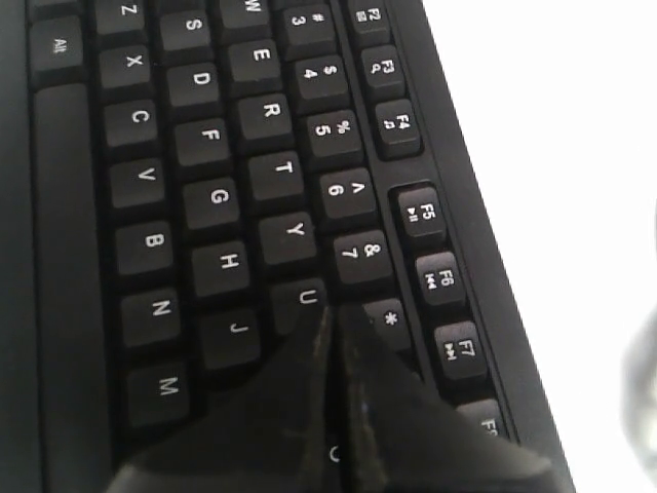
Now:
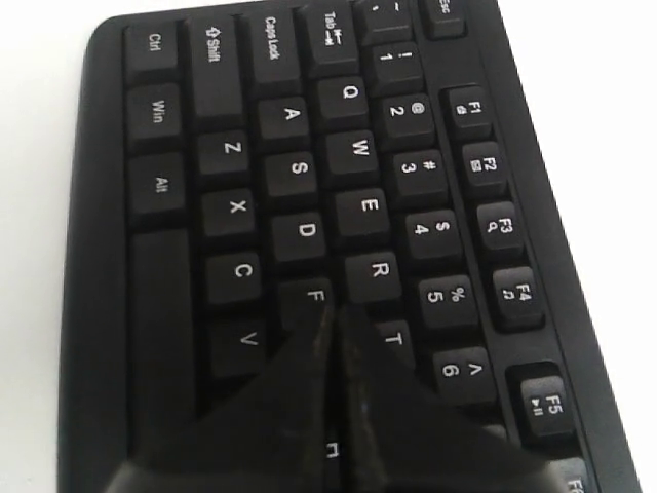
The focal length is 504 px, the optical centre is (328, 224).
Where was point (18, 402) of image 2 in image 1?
out of view
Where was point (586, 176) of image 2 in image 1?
[472, 34]
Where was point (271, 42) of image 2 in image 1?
out of view
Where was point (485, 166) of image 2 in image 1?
[369, 15]
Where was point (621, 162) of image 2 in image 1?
[504, 20]
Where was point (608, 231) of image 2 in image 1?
[492, 81]
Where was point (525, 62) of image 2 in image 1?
out of view
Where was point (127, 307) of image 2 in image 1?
[30, 156]
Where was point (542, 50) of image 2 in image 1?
out of view
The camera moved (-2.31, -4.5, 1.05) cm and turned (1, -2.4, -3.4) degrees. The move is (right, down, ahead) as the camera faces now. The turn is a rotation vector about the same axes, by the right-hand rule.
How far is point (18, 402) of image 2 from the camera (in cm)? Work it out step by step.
Same point in image 1: out of view, so can't triangulate
Depth ≈ 14.7 cm
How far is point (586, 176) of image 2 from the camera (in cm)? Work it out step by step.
Same point in image 1: (472, 34)
Lens distortion: small
Without the rotation = (472, 34) rotated by (-1, 2.4, 3.4) degrees = (505, 51)
Disparity in y = 51 - 176 = -125 px
Pixels from centre = 51 - 224 = -173 px
Depth = (focal length * move down - pixels from centre * move ahead) / disparity = (504 * (-4.5) - (-173) * 1.05) / (-125) = (-2268 - (-181.65)) / (-125) = -2086.35 / (-125) = 16.7 cm
